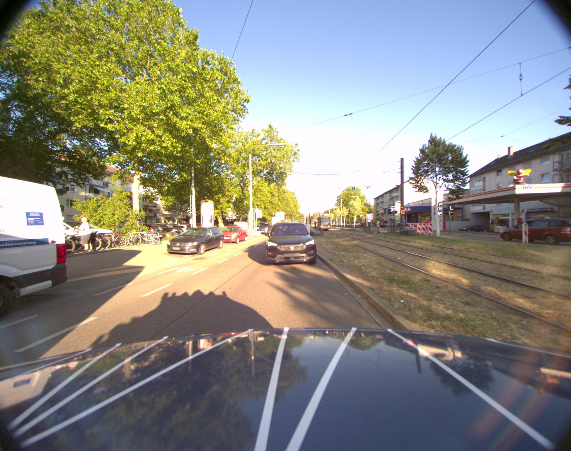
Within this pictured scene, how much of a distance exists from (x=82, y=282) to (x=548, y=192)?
127ft

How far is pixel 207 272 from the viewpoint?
7.33 meters

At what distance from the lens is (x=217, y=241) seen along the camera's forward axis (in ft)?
43.1

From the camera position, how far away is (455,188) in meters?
14.9

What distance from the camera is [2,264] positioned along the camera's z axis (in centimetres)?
350

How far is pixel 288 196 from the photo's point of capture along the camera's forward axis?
211 feet

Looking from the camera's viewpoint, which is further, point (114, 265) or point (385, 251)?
point (385, 251)

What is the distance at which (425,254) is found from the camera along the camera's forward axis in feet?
31.3

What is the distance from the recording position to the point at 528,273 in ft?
19.5

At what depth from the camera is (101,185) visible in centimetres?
3972

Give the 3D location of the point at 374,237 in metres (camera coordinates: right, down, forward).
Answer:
(9.13, 0.96, 20.83)

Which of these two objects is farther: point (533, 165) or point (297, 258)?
point (533, 165)

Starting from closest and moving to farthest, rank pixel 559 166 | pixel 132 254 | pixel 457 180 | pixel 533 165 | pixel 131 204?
1. pixel 132 254
2. pixel 457 180
3. pixel 131 204
4. pixel 559 166
5. pixel 533 165

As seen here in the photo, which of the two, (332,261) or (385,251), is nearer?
(332,261)

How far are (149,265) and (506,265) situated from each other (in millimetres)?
13567

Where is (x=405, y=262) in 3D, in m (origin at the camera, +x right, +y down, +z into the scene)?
(4.76, 1.37, 8.00)

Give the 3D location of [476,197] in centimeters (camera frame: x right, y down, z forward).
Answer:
(2469, -392, 2612)

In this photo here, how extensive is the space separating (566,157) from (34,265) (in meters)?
50.9

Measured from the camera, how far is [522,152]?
1432 inches

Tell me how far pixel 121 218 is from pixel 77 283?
1012cm

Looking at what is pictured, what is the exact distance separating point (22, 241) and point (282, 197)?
60036 mm

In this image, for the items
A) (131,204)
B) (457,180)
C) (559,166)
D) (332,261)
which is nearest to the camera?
(332,261)

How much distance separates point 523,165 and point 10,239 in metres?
54.7
